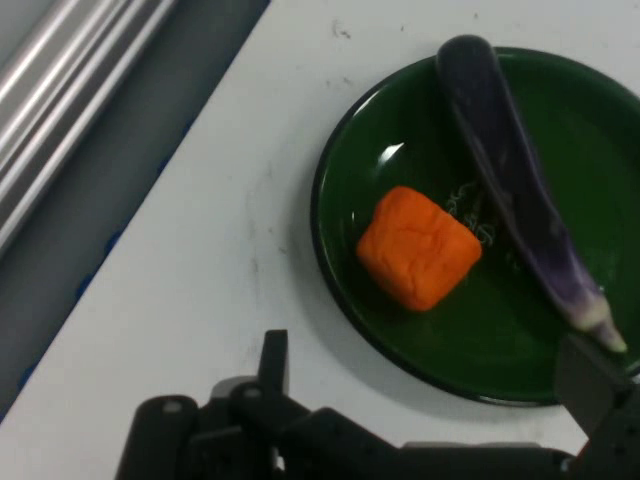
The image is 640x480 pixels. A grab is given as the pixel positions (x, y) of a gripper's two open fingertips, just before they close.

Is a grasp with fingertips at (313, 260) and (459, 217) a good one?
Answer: Yes

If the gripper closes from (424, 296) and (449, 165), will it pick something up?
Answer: No

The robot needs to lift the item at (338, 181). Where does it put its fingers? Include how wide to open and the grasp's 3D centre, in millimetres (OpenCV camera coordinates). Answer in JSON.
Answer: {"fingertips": [[312, 259], [459, 216]], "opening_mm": 90, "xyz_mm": [38, 0, 359]}

